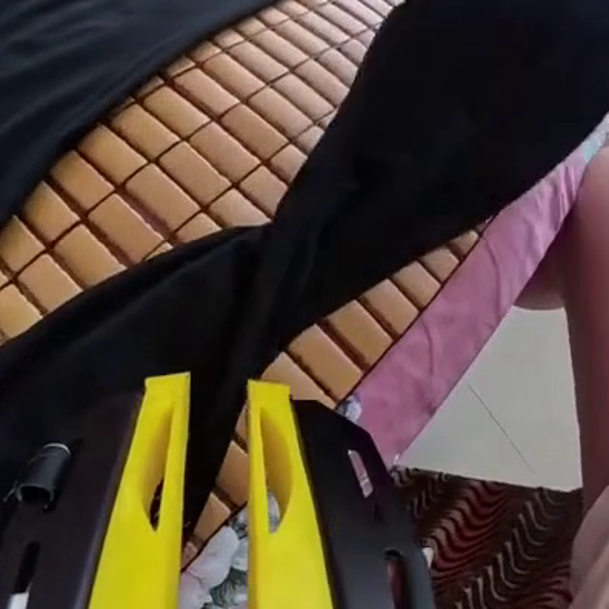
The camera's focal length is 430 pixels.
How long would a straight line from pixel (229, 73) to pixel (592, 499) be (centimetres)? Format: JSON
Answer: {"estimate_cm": 38.6}
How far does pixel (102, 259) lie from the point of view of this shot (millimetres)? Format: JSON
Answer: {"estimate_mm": 202}
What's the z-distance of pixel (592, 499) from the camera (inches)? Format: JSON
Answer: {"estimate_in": 10.5}
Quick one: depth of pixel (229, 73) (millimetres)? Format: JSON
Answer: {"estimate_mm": 260}
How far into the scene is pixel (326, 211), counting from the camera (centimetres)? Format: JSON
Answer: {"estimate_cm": 22.2}
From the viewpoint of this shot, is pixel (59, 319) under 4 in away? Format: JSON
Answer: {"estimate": false}
